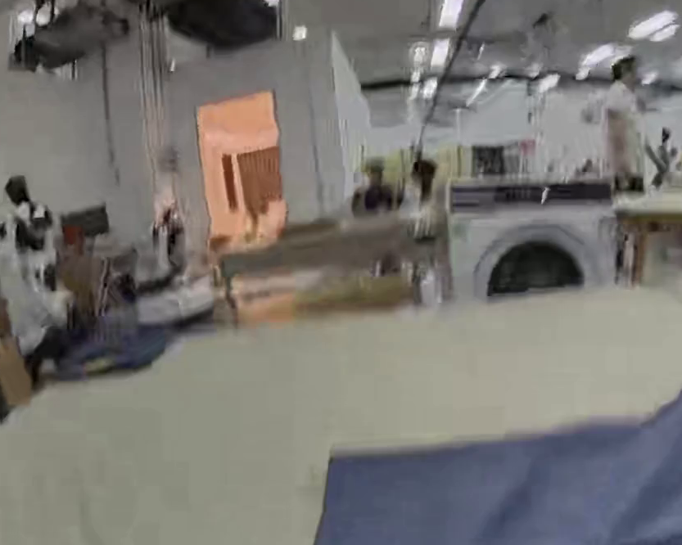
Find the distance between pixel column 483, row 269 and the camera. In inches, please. ~58.8 inches
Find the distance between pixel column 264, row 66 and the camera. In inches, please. ~242.0 inches
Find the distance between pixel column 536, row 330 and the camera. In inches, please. ~32.7 inches
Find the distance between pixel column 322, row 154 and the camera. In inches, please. ~248.8 inches
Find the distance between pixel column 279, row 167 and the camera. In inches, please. ~260.6 inches
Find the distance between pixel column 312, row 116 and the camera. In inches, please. ~245.4 inches
